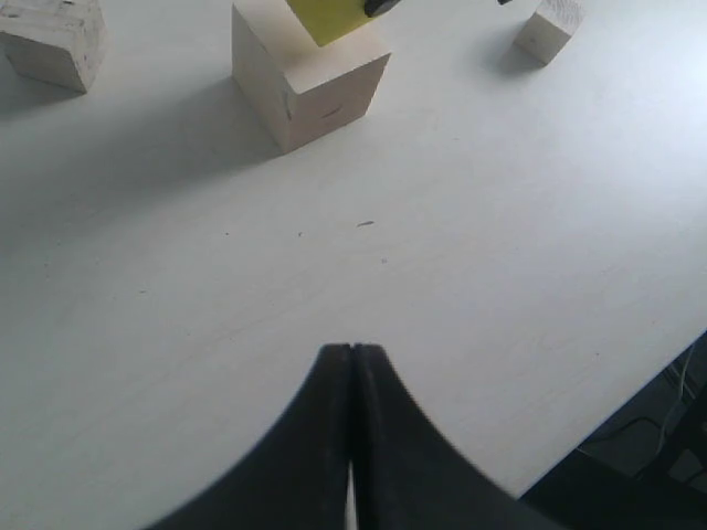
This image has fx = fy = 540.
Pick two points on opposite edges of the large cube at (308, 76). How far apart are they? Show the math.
Actual size ≈ 11.7 cm
Edge pixels: (233, 76), (382, 76)
Size in pixels = 382 − 233 = 149 px
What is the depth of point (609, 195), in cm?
47.1
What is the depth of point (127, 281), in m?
0.36
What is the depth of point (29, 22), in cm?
35.8
